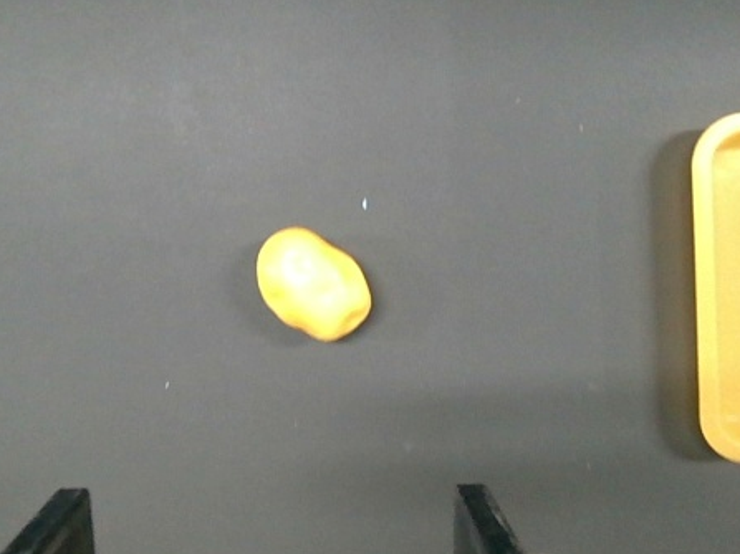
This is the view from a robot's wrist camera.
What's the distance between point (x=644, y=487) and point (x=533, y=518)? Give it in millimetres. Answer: 93 millimetres
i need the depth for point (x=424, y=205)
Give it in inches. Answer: 20.2 inches
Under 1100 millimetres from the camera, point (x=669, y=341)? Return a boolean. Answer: true
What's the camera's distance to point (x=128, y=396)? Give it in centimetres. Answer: 51.2 centimetres
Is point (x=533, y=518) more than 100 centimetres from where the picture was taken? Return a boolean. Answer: false
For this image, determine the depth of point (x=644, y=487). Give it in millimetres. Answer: 536 millimetres
